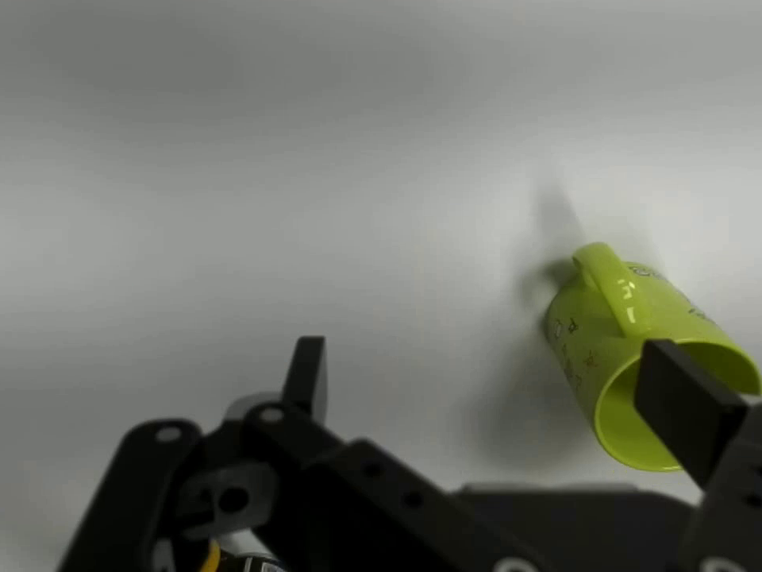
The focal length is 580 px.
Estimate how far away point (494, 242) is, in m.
0.357
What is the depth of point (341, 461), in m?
0.093
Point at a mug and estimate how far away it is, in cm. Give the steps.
Pixel: (583, 345)
Opposite edges: (578, 400), (688, 299)
Size in the image = √((688 − 578)² + (400 − 299)²) = 149 px
Real size ≈ 7.9 cm
Depth = focal length × real size ÷ size in the image = 580 × 7.9 ÷ 149 = 30.8 cm
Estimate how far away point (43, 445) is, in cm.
43.4
